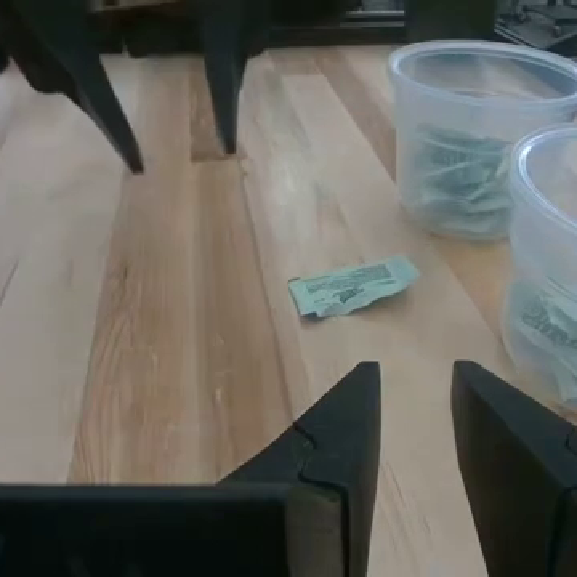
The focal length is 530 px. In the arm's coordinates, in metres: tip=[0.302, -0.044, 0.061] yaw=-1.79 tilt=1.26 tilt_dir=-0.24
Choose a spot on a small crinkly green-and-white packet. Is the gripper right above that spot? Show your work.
Small crinkly green-and-white packet: at (335, 294)
Spot straight below the gripper: (382, 567)
Error right in the image ≈ -0.020 m
Error up in the image ≈ 0.129 m
Image right, in the arm's axes = (cos(yaw), sin(yaw)) = (cos(-1.79), sin(-1.79)) = (-0.217, -0.976)
Image up, in the arm's axes = (-sin(yaw), cos(yaw)) = (0.976, -0.217)
Move = error right * image right + error up * image up = -0.020 * (-0.217, -0.976) + 0.129 * (0.976, -0.217) = (0.130, -0.008) m
Goal = tip + move = (0.302, -0.044) + (0.130, -0.008) = (0.432, -0.052) m
Distance to move = sqrt(0.130^2 + (-0.008)^2) = 0.130 m
Lined up (within 0.02 m)? 0.130 >= 0.02, so no
